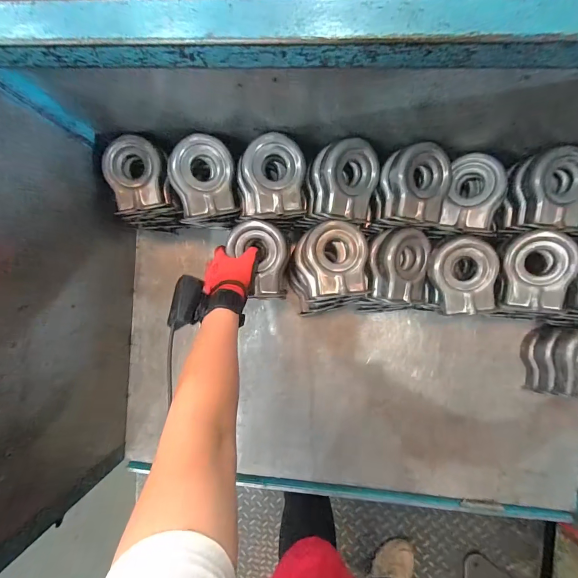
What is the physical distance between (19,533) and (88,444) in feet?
0.459

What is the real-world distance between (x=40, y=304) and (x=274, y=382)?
431 millimetres

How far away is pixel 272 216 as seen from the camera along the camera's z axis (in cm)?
51.8

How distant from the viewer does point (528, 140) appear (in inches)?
20.94

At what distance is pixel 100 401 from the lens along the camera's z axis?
0.581 metres

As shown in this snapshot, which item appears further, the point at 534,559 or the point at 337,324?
the point at 534,559

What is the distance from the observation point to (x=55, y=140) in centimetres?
48.6

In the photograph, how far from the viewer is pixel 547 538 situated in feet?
2.995

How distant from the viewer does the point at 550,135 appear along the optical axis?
52.3 cm

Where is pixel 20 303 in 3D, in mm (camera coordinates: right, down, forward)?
(-367, 20, 437)

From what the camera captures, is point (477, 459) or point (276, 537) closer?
point (276, 537)

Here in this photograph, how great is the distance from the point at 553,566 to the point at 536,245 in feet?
3.127

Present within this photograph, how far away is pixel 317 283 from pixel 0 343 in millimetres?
432

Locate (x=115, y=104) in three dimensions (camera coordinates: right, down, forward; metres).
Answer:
(-0.291, -0.307, 0.544)

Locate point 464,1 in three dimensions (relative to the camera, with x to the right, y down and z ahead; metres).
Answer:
(0.142, -0.233, 0.276)

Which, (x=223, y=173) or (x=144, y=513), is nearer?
(x=144, y=513)

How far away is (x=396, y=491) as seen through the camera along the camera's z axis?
658mm

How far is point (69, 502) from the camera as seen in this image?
20.46 inches

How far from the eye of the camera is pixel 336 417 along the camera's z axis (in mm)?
671

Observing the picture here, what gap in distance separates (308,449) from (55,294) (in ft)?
1.772

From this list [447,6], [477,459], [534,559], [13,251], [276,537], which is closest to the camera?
[447,6]

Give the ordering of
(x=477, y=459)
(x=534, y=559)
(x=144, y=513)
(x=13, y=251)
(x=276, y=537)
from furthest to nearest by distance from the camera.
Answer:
(x=534, y=559), (x=477, y=459), (x=276, y=537), (x=13, y=251), (x=144, y=513)

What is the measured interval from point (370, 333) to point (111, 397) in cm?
51.6
